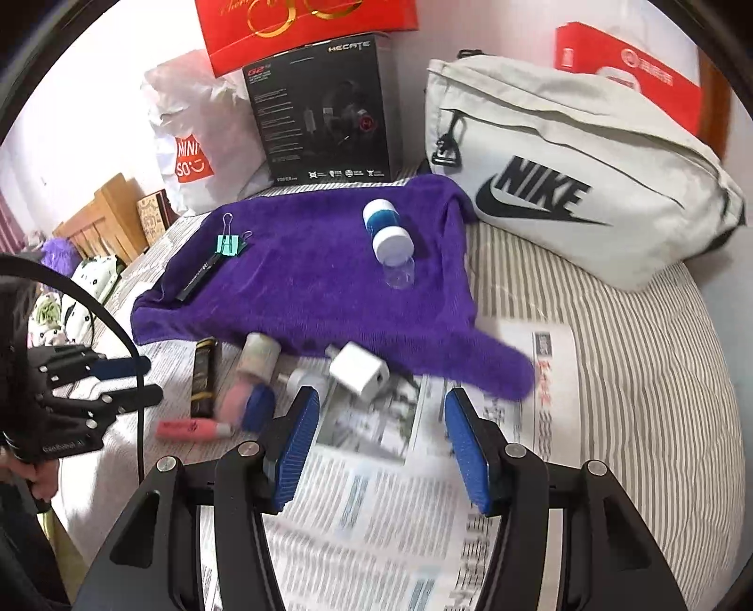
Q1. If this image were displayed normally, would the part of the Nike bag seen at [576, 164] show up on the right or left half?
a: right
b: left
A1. a

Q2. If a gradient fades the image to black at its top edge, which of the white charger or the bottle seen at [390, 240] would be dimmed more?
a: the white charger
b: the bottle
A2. b

